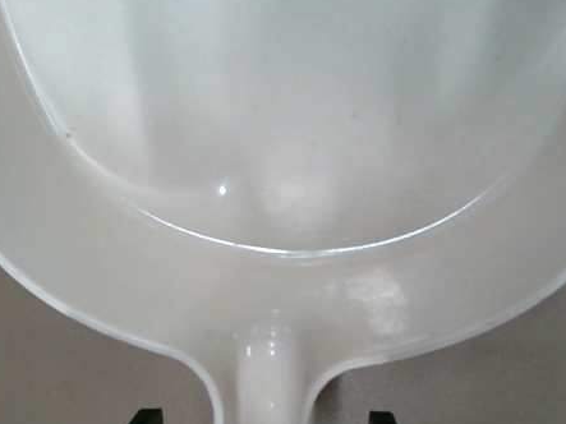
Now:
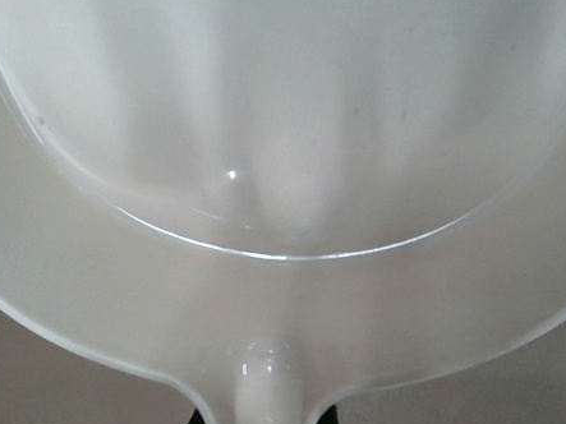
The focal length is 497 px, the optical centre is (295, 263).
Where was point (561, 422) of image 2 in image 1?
[542, 394]
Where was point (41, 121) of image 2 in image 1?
[46, 72]
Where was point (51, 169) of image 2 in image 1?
[52, 117]
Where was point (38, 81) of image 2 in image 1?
[46, 32]
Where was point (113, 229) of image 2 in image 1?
[107, 177]
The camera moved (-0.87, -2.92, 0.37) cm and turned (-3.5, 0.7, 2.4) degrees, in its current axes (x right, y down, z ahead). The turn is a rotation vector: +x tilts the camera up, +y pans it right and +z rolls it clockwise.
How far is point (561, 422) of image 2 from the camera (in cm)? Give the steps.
Same point in image 1: (542, 394)
Lens distortion: small
With the camera's turn undone = (542, 394) rotated by (3.5, -0.7, -2.4) degrees = (536, 351)
Shift in y = 351 - 422 = -71 px
Pixels from centre = 351 - 263 = 88 px
Depth = (focal length * move down - pixels from centre * move ahead) / shift = (497 * (-2.92) - 88 * 0.37) / (-71) = (-1451.24 - 32.56) / (-71) = -1483.8 / (-71) = 20.9 cm
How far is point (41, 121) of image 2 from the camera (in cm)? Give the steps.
Same point in image 1: (46, 72)
Lens distortion: small
With the camera's turn undone = (46, 72) rotated by (3.5, -0.7, -2.4) degrees = (23, 46)
Shift in y = 46 - 121 = -75 px
Pixels from centre = 46 - 263 = -217 px
Depth = (focal length * move down - pixels from centre * move ahead) / shift = (497 * (-2.92) - (-217) * 0.37) / (-75) = (-1451.24 - (-80.29)) / (-75) = -1370.95 / (-75) = 18.3 cm
